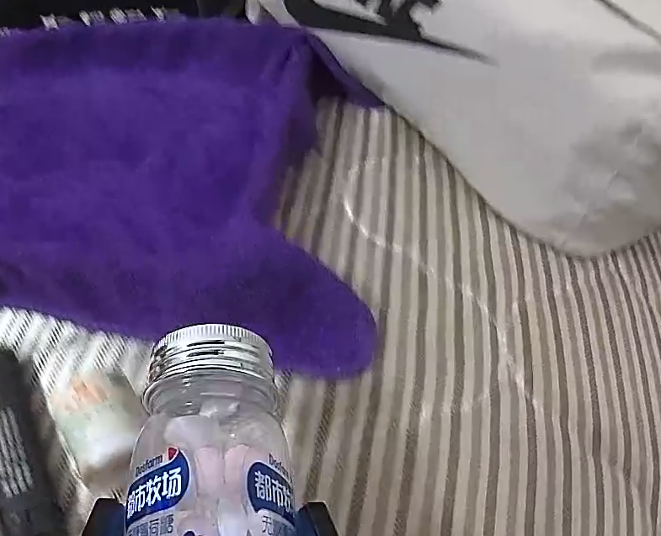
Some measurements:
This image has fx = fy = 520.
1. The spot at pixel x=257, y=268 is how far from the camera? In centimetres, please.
Estimated at 16.7 centimetres.
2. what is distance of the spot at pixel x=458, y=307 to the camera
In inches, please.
Maybe 8.4 inches.
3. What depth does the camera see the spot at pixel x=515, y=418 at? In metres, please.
I'd estimate 0.184 metres.
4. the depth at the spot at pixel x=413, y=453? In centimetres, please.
It's about 17.0 centimetres away.
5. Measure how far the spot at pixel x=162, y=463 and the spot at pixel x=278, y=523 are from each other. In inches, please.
Around 1.0 inches.
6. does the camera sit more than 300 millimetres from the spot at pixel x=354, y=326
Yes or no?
No
